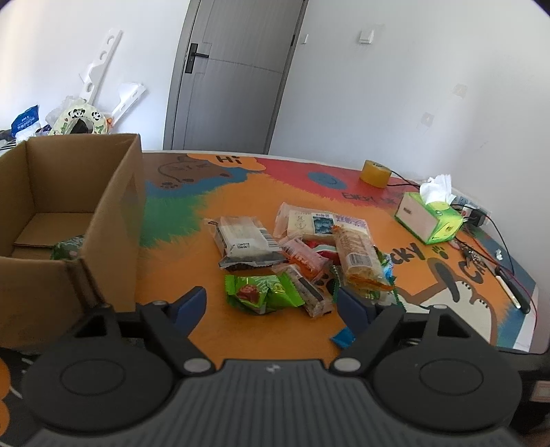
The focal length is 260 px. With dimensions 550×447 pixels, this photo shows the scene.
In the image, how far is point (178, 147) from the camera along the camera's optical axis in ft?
5.807

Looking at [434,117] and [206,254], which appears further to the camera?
[434,117]

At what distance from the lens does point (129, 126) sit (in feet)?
4.900

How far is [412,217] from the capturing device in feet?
1.384

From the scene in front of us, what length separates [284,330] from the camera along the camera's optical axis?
20.0 centimetres

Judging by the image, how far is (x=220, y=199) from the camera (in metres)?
0.363

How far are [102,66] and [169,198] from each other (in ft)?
5.267

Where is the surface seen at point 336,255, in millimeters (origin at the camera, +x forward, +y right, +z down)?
(276, 70, 28)

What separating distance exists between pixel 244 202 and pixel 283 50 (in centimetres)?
183.6

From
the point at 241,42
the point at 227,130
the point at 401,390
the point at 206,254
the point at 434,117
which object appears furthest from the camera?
the point at 227,130

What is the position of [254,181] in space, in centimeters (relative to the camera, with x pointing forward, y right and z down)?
(45.0, -3.2, -8.7)

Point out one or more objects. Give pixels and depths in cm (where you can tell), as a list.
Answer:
- green wrapper (69, 248): 15.4 cm
- green foil snack packet (261, 292): 19.8 cm
- open brown cardboard box (117, 220): 13.9 cm
- clear-wrapped dark bar (309, 292)
- dark bottom band (249, 264)

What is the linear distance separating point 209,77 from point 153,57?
44.2cm

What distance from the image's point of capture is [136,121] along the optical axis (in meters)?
1.500

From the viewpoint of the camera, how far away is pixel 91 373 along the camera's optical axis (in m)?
0.046

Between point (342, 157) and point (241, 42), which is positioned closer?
point (342, 157)

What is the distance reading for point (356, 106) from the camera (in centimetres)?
115.6

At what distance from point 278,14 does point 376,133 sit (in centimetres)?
129.2
